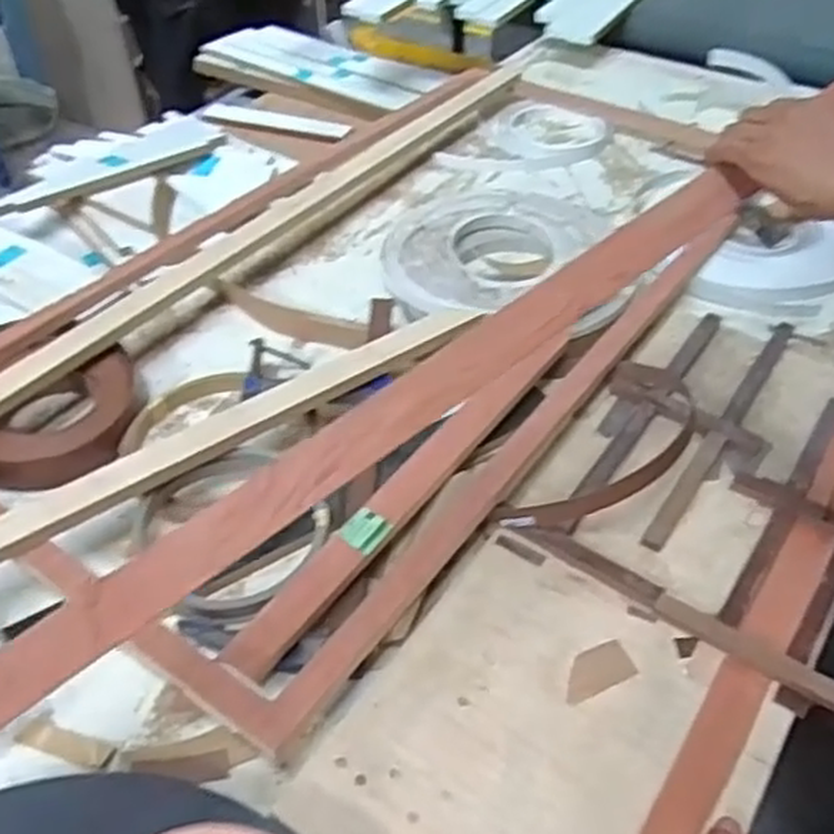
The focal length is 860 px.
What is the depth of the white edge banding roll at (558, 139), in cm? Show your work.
Opposite edges: (493, 123), (598, 152)
True span ≈ 18.6 cm
Span in the image = sqrt((598 - 493)^2 + (152 - 123)^2) = 109 px
Distance = focal length * true span / span in the image = 860 * 18.6 / 109 = 146.8 cm
